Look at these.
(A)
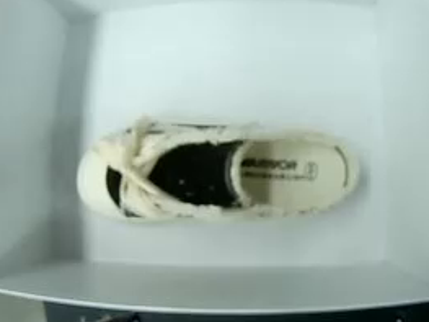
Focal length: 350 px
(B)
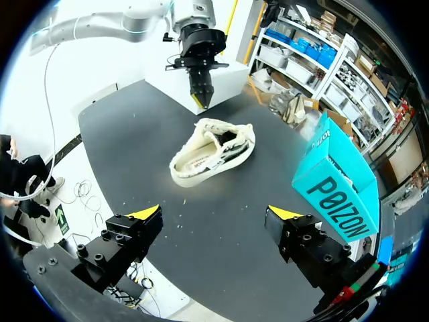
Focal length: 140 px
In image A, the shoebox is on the left.
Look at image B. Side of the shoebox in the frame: right.
